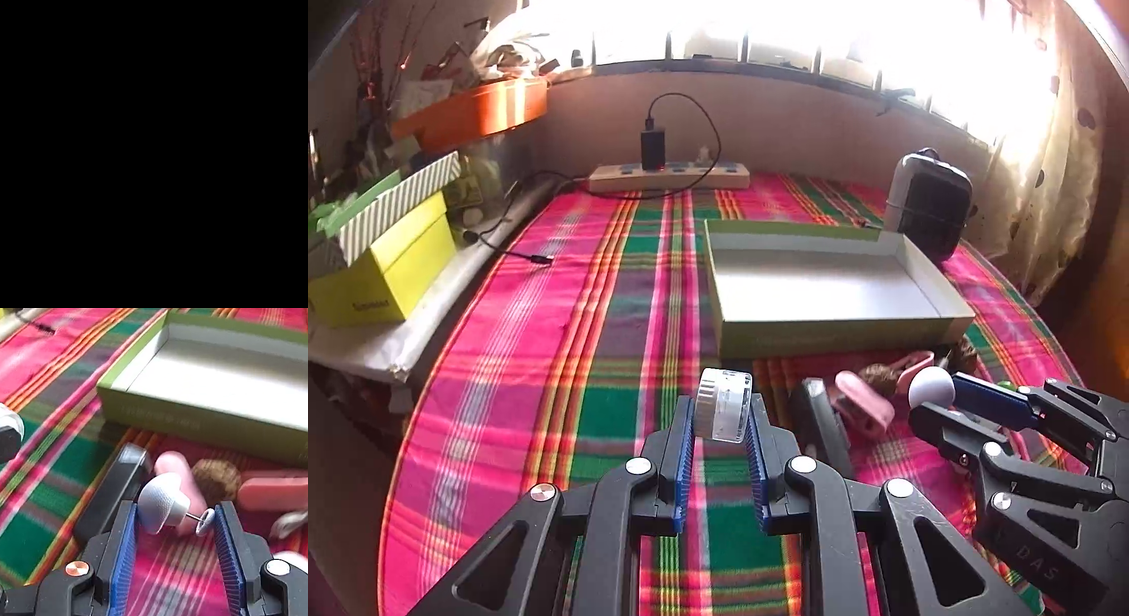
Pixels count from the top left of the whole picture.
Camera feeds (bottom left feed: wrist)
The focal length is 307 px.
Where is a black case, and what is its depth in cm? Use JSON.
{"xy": [111, 492], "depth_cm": 16.2}
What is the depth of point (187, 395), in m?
0.260
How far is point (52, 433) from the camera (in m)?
0.236
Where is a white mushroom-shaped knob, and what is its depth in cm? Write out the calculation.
Position in the image: (162, 503)
Edges: (175, 525), (176, 474)
Size in pixels = √((176 − 175)² + (525 − 474)²) = 51 px
Physical size ≈ 2.0 cm
Depth = focal length × physical size / size in pixels = 307 × 2.0 / 51 = 12.0 cm
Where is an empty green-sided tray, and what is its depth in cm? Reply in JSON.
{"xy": [225, 428], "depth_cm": 20.2}
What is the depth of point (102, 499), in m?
0.159
